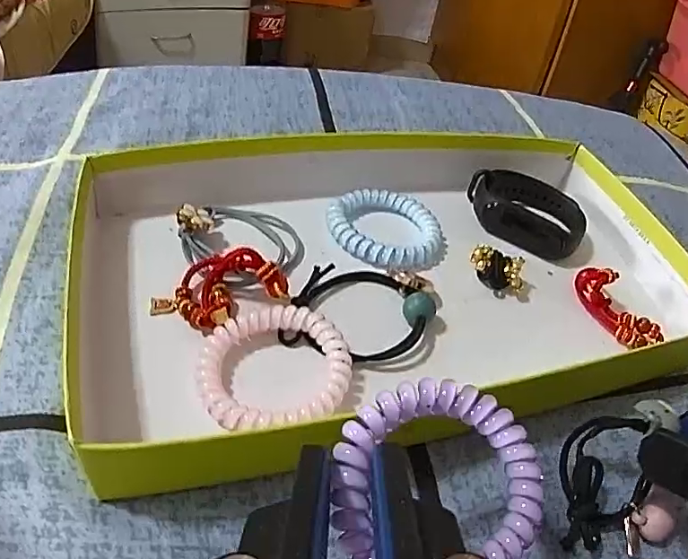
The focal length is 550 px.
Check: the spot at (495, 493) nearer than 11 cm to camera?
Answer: no
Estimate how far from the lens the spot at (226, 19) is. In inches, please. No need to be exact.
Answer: Close to 48 in.
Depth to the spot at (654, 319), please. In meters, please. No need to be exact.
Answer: I'd estimate 0.25 m.
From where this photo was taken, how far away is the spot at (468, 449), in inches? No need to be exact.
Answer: Approximately 7 in.
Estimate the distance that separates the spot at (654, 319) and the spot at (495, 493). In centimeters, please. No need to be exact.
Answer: My estimate is 14 cm.
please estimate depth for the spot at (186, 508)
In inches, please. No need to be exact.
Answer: The depth is 6 in.
